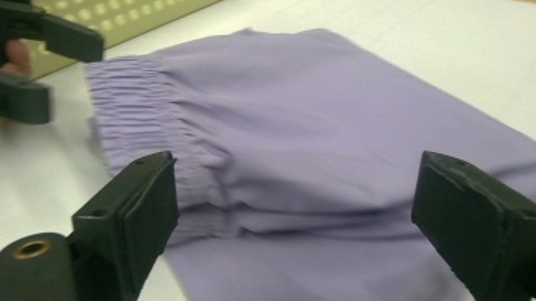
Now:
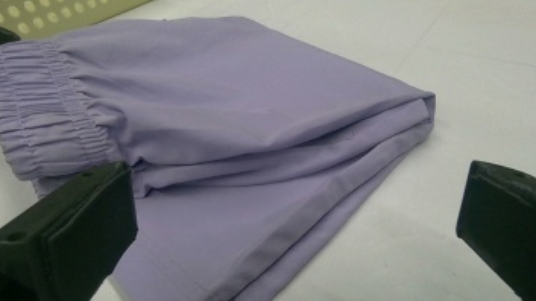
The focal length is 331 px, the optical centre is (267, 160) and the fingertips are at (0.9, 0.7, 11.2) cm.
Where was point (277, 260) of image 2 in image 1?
out of view
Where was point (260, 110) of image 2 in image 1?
[363, 153]
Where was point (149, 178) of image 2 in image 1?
[245, 220]
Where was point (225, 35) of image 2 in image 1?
[318, 56]
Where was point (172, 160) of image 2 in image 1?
[275, 207]
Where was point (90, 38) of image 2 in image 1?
[187, 57]
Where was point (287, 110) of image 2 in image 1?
[393, 156]
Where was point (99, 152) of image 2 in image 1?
[200, 191]
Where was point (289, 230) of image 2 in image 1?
out of view
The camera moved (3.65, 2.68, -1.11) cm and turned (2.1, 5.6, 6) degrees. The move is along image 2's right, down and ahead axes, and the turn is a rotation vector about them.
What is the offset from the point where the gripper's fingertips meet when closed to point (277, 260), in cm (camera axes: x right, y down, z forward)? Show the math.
Match in image 1: out of view, so can't triangulate
Estimated depth ≈ 13.8 cm
Right of the camera = (x - centre x) · depth / focal length = (277 - 267) · 13.8 / 331 = 0.4 cm
Down from the camera = (y - centre y) · depth / focal length = (260 - 160) · 13.8 / 331 = 4.2 cm
From the fingertips = (right, down, depth) - fingertips = (0.4, 4.2, 13.8) - (0.9, 0.7, 11.2) = (-0.5, 3.5, 2.6) cm
Between the fingers? no
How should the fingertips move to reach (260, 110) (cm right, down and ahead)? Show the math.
Match in image 1: (363, 153)
Lens distortion: small
Without the rotation = (363, 153) rotated by (-2.1, -5.6, -6) degrees = (328, 157)
Disparity in x = 328 - 260 = 68 px
Pixels from centre = 328 - 267 = 61 px
Depth = (focal length · move right - pixels from centre · move ahead) / disparity = (331 · 3.65 - 61 · (-1.11)) / 68 = (1208.15 - (-67.71)) / 68 = 1275.86 / 68 = 18.8 cm
Right of the camera = (x - centre x) · depth / focal length = (260 - 267) · 18.8 / 331 = -0.4 cm
Down from the camera = (y - centre y) · depth / focal length = (110 - 160) · 18.8 / 331 = -2.8 cm
From the fingertips = (right, down, depth) - fingertips = (-0.4, -2.8, 18.8) - (0.9, 0.7, 11.2) = (-1.3, -3.5, 7.6) cm
Between the fingers? no
